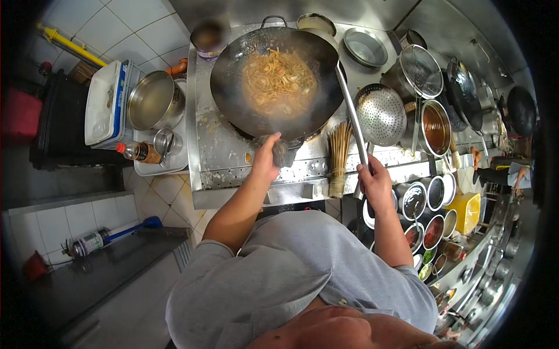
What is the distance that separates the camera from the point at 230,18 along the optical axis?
2.272ft

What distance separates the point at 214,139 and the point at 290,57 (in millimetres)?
438

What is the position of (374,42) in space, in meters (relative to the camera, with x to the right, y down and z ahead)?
(0.529, -0.635, 0.643)

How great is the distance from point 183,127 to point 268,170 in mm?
516

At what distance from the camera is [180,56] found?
113.3 cm

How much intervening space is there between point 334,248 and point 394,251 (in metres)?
0.177

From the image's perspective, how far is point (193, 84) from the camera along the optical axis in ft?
2.249

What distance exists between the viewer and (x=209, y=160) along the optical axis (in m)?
0.696

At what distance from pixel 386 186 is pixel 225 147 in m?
0.579

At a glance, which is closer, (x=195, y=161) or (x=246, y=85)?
(x=246, y=85)

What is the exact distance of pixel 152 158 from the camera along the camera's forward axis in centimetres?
63.5

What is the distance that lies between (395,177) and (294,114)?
0.519 metres

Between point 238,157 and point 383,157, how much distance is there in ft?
2.028

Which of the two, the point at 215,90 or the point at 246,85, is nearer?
the point at 215,90

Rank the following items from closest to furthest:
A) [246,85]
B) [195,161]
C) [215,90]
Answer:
[215,90] → [246,85] → [195,161]

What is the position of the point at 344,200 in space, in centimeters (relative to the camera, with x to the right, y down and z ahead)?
(42.1, 20.1, 96.8)

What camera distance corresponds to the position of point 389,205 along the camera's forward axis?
33.1cm

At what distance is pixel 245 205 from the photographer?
1.356 ft

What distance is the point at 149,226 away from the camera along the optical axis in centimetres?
131.9

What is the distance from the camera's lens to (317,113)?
0.508 metres

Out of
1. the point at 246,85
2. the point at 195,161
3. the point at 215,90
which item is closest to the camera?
the point at 215,90

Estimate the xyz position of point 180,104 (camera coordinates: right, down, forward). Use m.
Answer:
(-0.394, -0.263, 0.669)
